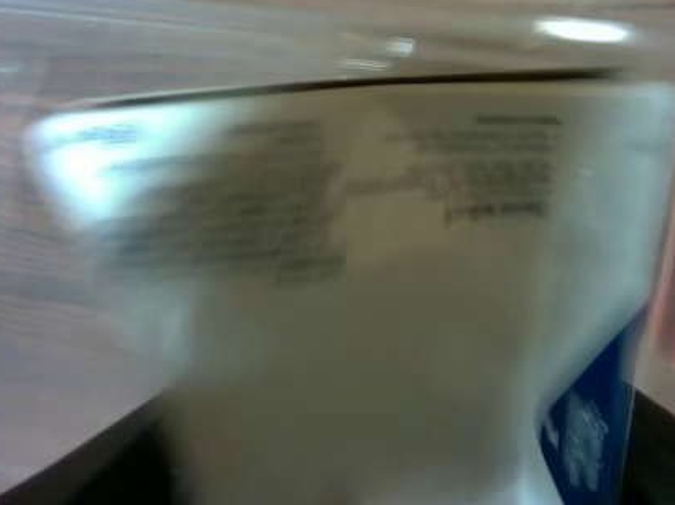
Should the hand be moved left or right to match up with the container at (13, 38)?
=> left
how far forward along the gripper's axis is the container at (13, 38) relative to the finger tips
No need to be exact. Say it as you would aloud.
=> thirteen centimetres
